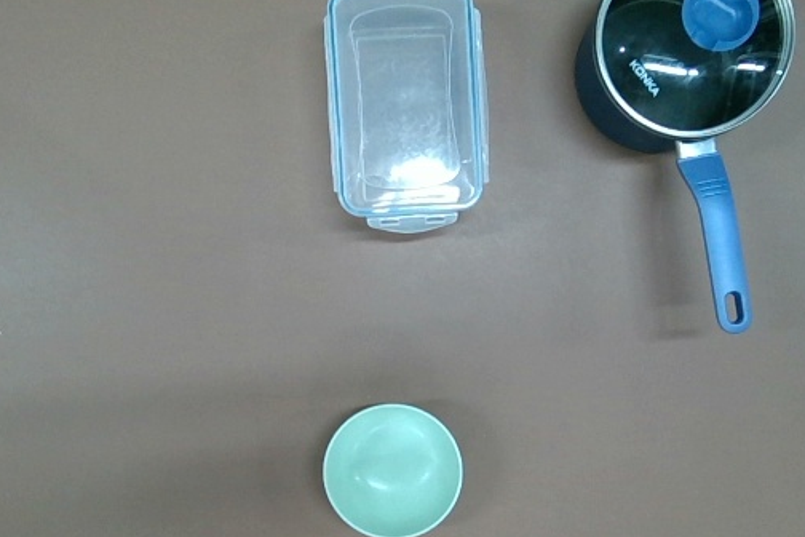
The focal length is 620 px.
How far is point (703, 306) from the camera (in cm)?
62.5
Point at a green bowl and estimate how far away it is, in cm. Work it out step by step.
Position in the image: (392, 467)
Edges: (323, 472), (462, 472)
Size in the image = 462 - 323 = 139 px
Real size ≈ 13.6 cm
Distance from the camera = focal length × real size / size in the image = 620 × 13.6 / 139 = 60.7 cm
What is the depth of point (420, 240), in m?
0.621
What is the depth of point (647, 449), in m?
0.638
